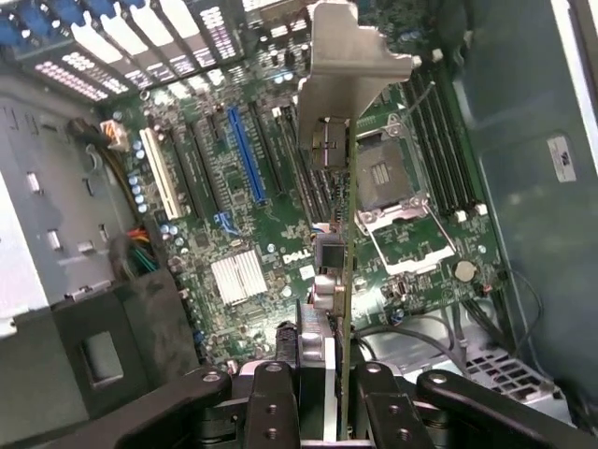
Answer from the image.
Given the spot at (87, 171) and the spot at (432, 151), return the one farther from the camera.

spot at (432, 151)

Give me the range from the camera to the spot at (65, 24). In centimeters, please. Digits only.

23.4

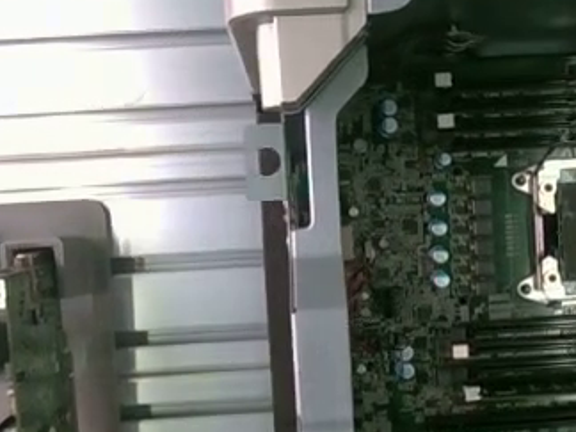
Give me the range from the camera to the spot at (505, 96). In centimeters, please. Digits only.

35.5

